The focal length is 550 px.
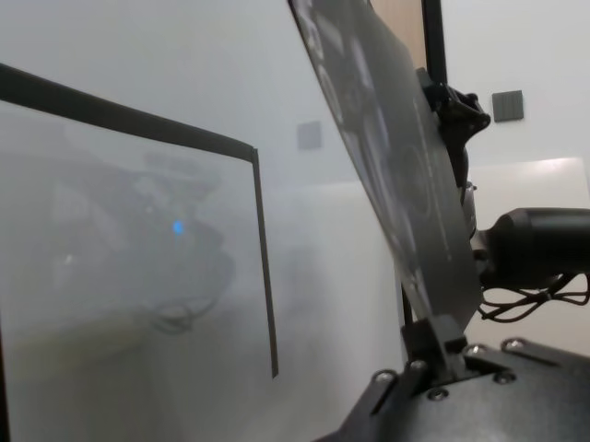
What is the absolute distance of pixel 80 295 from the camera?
30.4 cm

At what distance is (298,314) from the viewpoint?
0.61 metres

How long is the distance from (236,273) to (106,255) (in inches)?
6.55

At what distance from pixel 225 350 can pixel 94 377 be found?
0.15 meters

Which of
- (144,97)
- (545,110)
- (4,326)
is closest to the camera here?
(4,326)

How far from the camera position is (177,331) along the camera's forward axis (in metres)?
0.39

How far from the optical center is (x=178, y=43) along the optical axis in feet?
1.35

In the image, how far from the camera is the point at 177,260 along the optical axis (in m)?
0.40

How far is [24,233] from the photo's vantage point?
27.0cm

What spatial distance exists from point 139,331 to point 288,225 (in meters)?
0.28

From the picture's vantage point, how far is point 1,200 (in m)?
0.26

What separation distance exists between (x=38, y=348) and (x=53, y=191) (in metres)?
0.08

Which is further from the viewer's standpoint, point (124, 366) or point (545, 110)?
point (545, 110)

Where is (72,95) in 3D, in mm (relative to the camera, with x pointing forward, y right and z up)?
(305, -125, 74)

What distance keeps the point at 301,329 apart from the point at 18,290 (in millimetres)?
389

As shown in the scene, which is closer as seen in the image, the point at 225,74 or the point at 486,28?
the point at 225,74

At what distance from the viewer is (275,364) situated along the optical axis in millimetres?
544

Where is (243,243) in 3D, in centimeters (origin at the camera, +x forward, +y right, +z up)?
(49.7, -5.2, -1.1)

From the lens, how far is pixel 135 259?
35.0 centimetres

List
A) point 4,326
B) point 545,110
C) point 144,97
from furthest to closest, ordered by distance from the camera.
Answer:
point 545,110 > point 144,97 > point 4,326

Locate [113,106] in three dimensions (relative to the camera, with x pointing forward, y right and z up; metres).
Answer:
(0.338, -0.114, 0.076)

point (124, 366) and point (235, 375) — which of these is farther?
point (235, 375)

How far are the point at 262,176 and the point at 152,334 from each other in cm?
22.9
